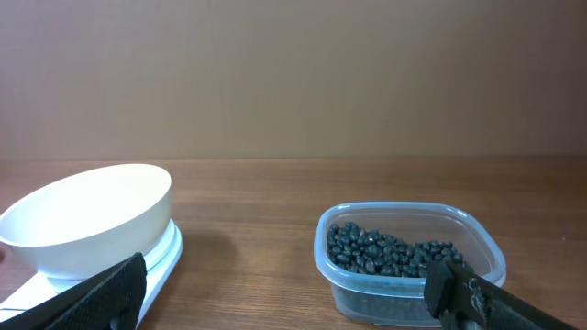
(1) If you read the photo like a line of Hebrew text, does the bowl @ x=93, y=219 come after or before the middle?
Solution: after
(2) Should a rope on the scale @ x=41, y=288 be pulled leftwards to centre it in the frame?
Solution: no
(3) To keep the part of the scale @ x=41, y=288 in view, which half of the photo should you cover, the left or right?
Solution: right
